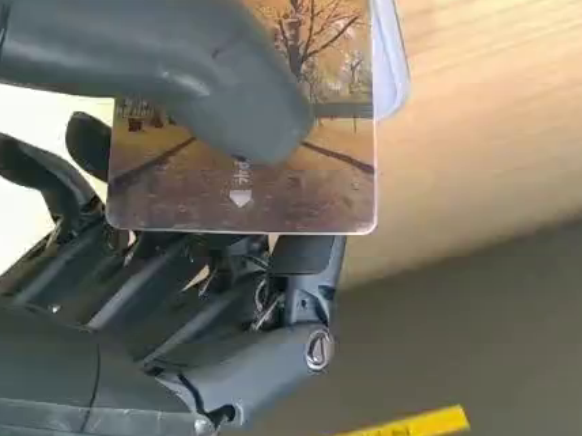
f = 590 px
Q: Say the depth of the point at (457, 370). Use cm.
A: In camera coordinates, the point at (457, 370) has a depth of 28.5 centimetres.
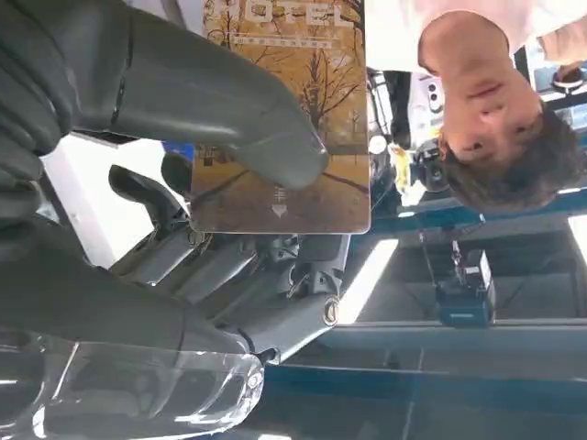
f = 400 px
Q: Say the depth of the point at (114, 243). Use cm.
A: In camera coordinates, the point at (114, 243) has a depth of 314.3 centimetres.
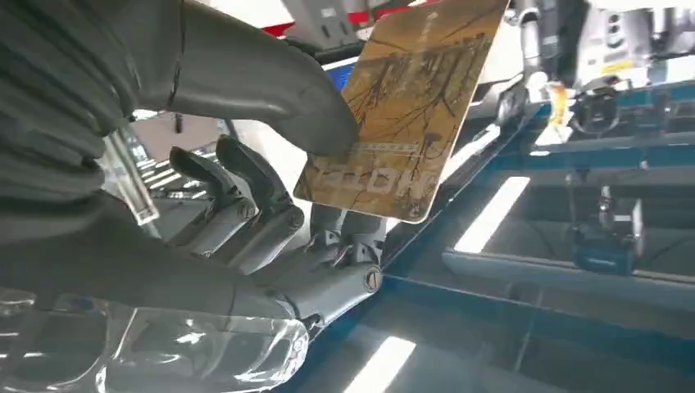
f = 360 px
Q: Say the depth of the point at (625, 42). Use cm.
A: In camera coordinates, the point at (625, 42) has a depth of 144.5 centimetres.
